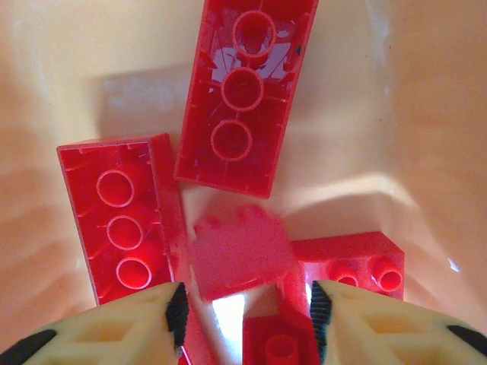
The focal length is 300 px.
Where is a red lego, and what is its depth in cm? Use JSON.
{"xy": [253, 41], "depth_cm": 9.6}
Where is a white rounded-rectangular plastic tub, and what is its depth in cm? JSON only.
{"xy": [384, 153], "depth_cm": 11.6}
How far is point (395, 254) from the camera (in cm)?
10.8
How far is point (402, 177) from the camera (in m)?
0.116
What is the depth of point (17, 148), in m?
0.104
